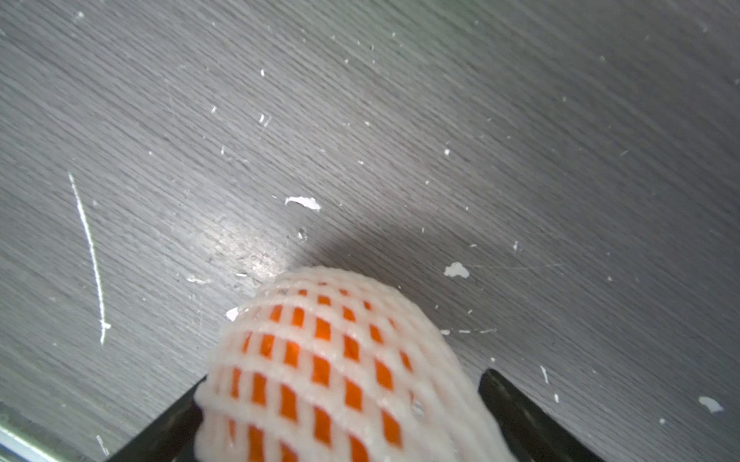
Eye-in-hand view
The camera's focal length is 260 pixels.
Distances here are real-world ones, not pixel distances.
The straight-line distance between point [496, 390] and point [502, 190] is 73mm.
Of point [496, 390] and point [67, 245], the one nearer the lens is point [496, 390].
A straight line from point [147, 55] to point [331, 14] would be 81mm long.
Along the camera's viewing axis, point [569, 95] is 112mm out.
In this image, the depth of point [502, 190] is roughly 117mm.
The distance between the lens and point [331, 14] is 106mm.
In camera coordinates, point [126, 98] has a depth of 110mm.
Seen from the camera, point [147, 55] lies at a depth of 108mm.
